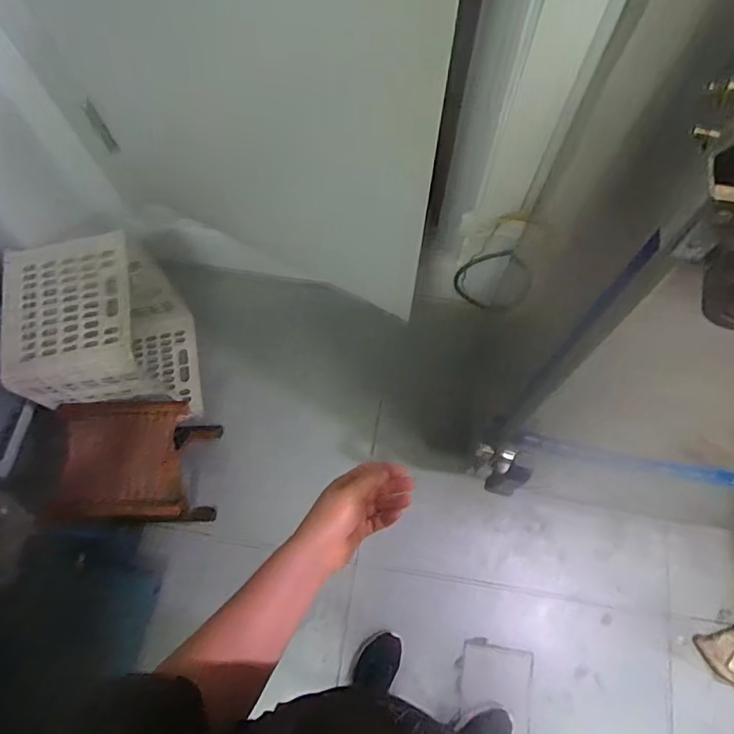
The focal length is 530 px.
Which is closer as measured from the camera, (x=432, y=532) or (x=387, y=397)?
(x=432, y=532)

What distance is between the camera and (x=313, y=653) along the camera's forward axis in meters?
1.276

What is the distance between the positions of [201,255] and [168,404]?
62.3 centimetres

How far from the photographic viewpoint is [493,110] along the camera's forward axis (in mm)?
971

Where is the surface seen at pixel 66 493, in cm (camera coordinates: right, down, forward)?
(-66.6, 28.0, 117.7)

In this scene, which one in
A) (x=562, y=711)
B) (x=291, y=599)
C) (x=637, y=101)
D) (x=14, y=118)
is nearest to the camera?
(x=291, y=599)

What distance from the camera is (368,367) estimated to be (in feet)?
5.040

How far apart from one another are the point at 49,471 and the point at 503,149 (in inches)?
46.14

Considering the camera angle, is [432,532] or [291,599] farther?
[432,532]

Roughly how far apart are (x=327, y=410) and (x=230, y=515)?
0.392 metres

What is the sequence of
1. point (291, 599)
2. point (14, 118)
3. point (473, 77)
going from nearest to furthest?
point (291, 599)
point (473, 77)
point (14, 118)

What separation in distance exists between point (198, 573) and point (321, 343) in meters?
0.705

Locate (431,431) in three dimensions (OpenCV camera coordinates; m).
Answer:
(0.182, 0.182, 1.496)

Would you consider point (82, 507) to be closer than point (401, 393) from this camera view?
Yes

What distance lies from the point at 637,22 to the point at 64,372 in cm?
116.8

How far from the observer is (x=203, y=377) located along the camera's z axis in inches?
61.67

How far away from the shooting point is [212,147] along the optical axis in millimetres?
1579

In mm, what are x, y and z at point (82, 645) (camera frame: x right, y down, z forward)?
(-678, 663, 1262)

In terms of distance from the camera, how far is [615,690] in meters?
1.245

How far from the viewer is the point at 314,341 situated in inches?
60.45

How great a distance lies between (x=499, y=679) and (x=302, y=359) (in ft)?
3.171

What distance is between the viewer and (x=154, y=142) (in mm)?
1431

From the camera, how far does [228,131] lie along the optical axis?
161.0 cm
